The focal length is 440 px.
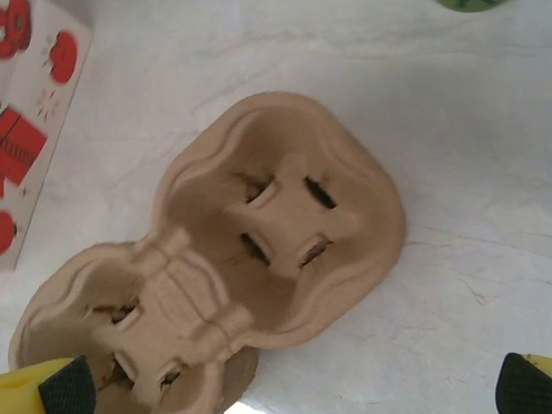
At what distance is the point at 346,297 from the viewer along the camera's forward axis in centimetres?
19.0

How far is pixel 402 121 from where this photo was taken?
286 millimetres

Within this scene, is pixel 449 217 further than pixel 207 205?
Yes

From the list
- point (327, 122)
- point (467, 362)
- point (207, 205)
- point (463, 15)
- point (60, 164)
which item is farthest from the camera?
point (60, 164)

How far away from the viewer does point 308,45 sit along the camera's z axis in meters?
0.31

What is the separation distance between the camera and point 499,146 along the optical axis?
266 mm

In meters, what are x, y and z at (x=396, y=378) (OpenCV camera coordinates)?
(0.074, 0.106, 0.264)

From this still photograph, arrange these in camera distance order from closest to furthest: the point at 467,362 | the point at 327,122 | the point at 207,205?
the point at 327,122
the point at 207,205
the point at 467,362

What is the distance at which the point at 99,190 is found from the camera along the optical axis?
1.142ft

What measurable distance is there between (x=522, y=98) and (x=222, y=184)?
19.3 centimetres

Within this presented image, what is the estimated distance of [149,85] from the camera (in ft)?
1.14

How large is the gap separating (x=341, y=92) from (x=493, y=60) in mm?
98

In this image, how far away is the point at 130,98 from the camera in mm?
352

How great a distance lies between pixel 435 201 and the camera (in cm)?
27.3

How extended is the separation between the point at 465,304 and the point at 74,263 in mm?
221

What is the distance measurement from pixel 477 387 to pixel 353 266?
131mm

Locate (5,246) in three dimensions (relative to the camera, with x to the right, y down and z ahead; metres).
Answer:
(-0.215, 0.032, 0.350)

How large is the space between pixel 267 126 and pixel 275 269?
78 mm

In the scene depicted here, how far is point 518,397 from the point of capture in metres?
0.08

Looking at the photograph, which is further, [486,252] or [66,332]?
[486,252]

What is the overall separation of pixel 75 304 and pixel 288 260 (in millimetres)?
112

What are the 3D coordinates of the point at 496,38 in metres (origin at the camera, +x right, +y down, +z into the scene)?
(0.141, -0.108, 0.275)

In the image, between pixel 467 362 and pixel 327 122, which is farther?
pixel 467 362
